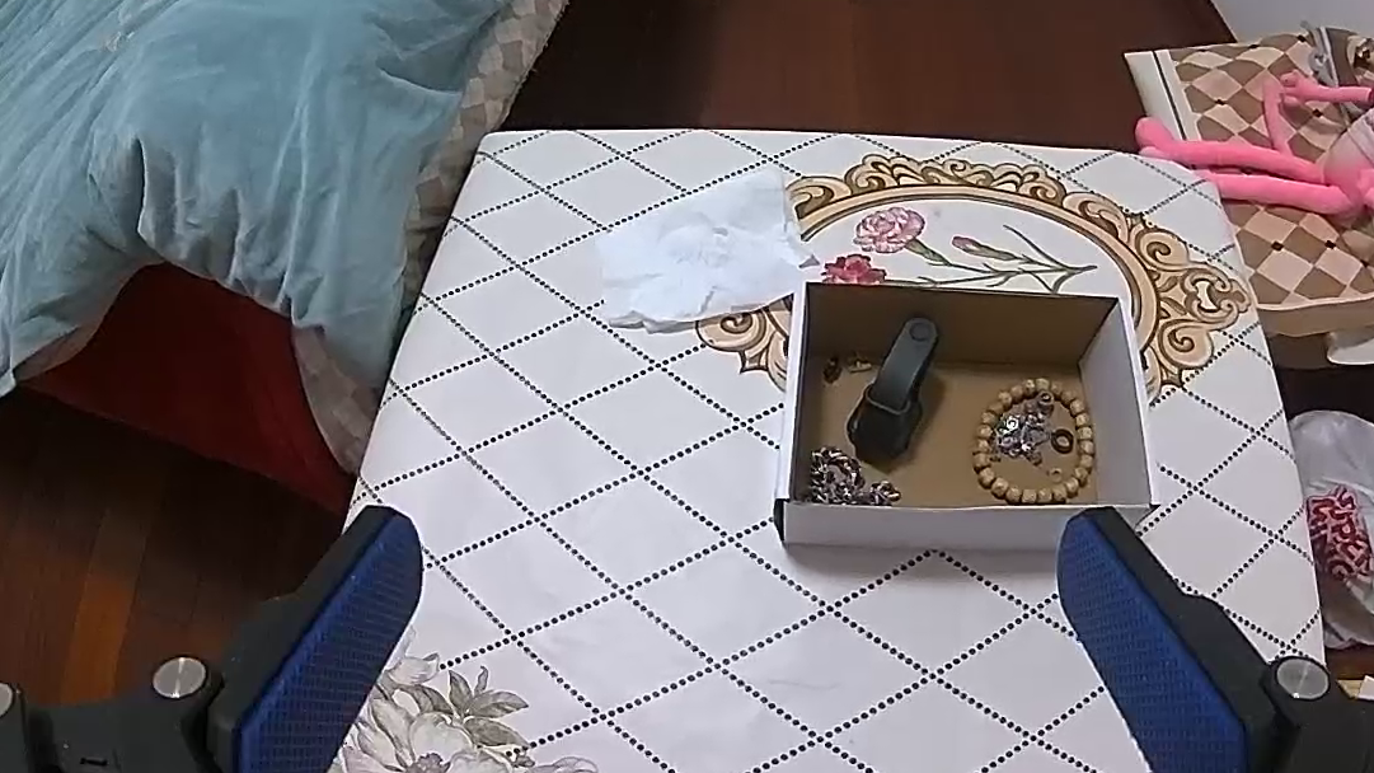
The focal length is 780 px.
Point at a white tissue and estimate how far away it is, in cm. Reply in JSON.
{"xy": [726, 251], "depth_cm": 48.9}
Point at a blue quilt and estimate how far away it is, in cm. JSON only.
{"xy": [210, 43], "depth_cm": 41.8}
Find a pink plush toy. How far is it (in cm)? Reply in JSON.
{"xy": [1354, 176], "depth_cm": 70.7}
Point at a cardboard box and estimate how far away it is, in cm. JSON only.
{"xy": [1000, 342], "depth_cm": 41.7}
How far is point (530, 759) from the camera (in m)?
0.324
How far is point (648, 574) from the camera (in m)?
0.381
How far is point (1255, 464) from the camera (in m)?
0.383
